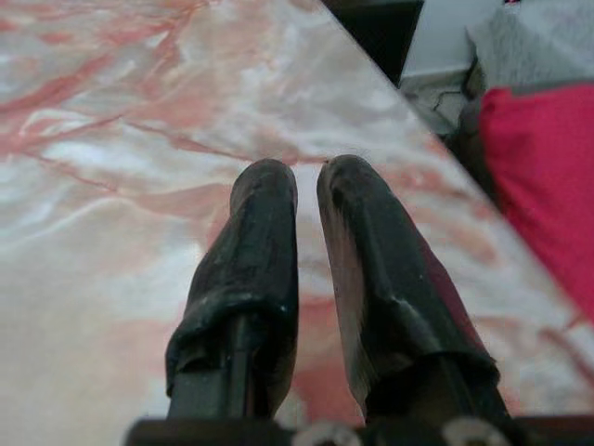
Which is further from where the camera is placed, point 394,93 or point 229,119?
point 394,93

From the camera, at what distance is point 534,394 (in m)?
0.167

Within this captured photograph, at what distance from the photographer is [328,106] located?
11.50 inches

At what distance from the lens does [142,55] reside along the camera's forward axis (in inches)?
12.55

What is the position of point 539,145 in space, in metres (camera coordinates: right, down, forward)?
(0.311, -0.097, 0.480)

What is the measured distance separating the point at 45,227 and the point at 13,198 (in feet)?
0.105

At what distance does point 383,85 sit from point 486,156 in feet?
0.962

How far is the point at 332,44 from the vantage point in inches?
14.04

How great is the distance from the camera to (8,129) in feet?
0.818

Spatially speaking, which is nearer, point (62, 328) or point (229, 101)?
point (62, 328)

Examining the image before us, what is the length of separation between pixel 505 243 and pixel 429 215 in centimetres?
4.6

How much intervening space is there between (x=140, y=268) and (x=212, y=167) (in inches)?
3.15

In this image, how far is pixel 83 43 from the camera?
325 mm

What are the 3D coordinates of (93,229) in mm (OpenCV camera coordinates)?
(-111, 4, 204)

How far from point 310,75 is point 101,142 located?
6.79 inches

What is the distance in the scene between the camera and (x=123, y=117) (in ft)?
0.869

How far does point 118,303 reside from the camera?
0.178 m

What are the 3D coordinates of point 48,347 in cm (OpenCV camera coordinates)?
(-10.8, 5.5, 16.4)

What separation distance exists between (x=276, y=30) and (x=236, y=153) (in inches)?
7.25

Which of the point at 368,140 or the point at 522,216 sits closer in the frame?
the point at 368,140

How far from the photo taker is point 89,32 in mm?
336

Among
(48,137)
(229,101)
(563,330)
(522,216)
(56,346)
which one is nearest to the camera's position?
(56,346)

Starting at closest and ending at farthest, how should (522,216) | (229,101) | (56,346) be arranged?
(56,346)
(229,101)
(522,216)
